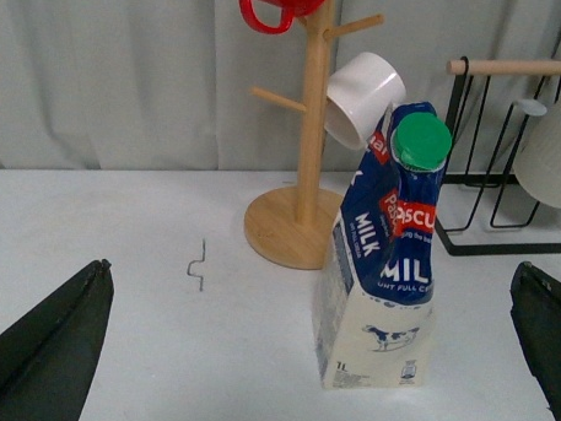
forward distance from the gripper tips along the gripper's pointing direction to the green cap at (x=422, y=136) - 154 mm
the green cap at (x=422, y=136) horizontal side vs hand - right
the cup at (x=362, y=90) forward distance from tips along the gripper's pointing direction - 332 mm
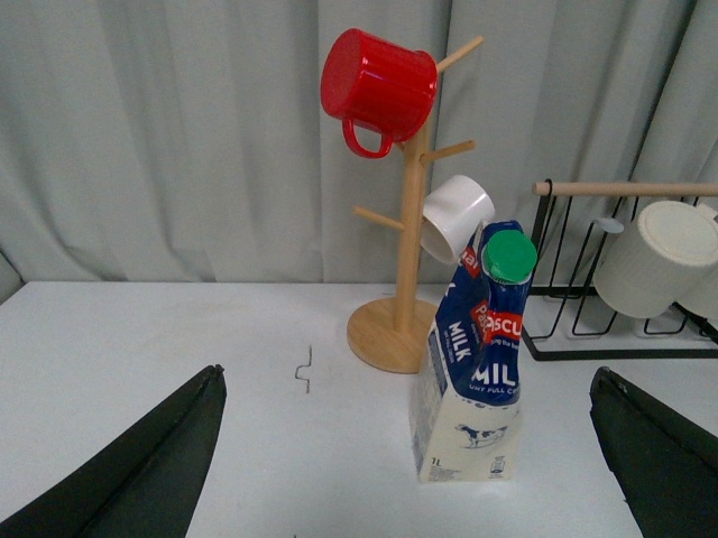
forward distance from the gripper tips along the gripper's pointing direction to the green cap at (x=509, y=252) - 154 mm
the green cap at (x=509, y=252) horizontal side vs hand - right
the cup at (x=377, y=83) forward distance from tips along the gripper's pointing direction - 266 mm
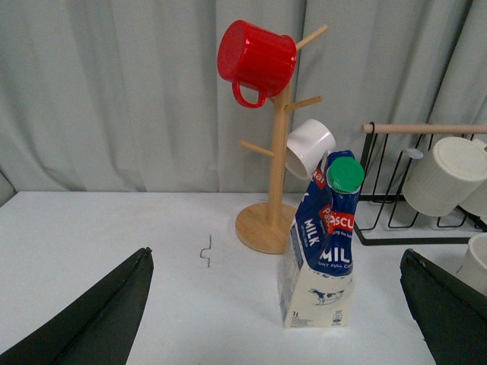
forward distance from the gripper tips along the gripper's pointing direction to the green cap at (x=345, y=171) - 152 mm
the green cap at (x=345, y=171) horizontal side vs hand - right
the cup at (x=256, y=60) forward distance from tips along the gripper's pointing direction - 265 mm
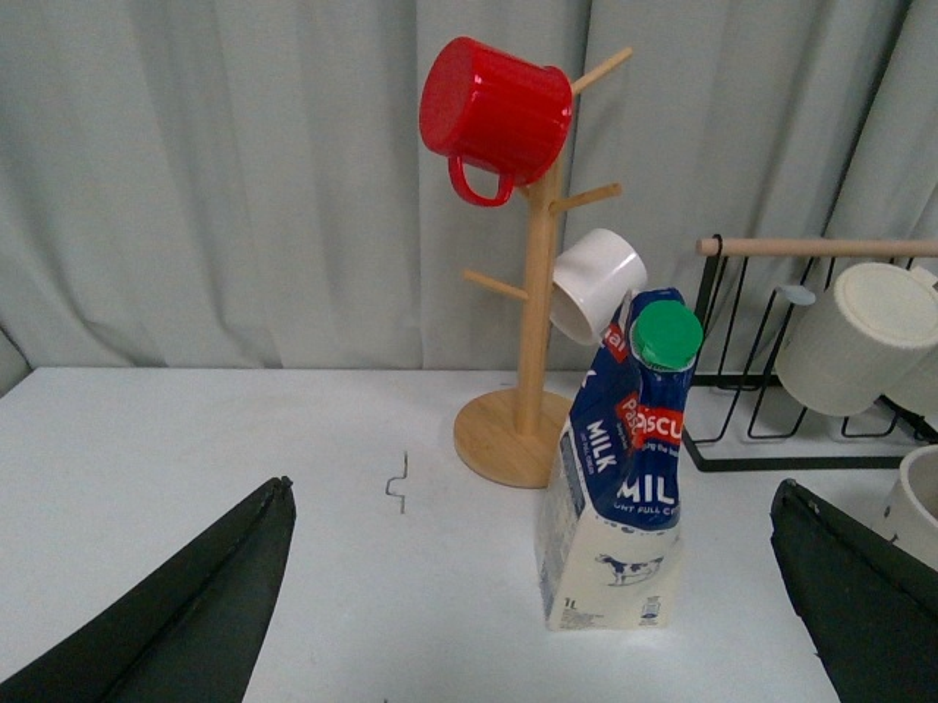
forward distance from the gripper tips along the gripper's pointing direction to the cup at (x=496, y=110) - 265 mm
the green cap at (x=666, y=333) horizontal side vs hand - right
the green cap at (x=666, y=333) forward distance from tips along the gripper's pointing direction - 151 mm
